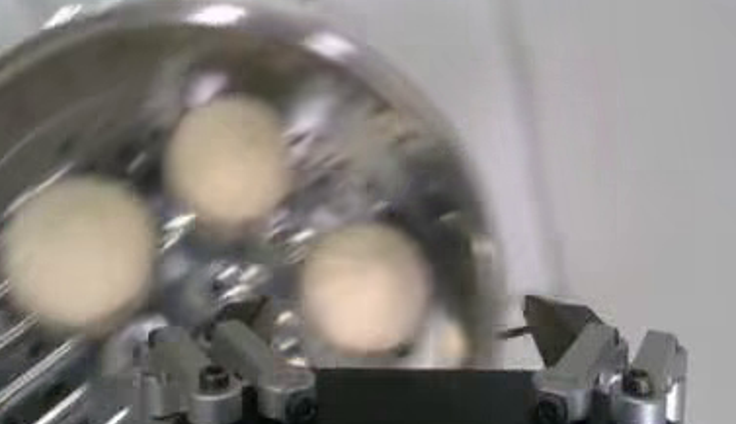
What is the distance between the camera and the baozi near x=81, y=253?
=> 31.4 cm.
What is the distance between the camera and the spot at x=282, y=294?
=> 38.2 cm.
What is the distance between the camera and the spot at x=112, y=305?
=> 32.8 cm.
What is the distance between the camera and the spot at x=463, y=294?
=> 34.9 cm.
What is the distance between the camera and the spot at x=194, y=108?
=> 41.2 cm.
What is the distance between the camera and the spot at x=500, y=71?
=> 69.8 cm.
